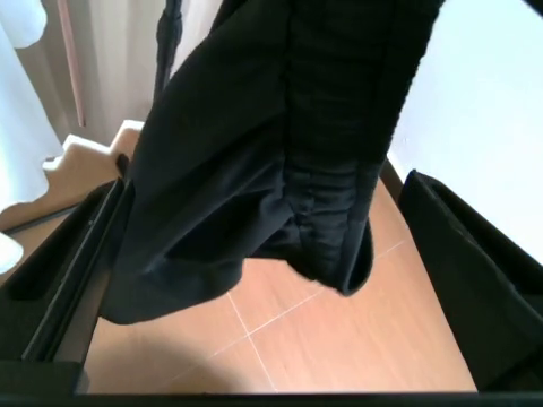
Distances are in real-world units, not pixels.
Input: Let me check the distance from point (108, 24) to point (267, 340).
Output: 100.6 cm.
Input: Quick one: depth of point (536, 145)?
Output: 109.8 cm.
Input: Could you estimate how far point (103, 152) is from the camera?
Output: 122.9 cm.
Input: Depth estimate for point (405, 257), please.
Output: 152.0 cm.
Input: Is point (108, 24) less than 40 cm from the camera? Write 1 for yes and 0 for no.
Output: 0
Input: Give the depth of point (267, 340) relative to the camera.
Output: 121.5 cm.
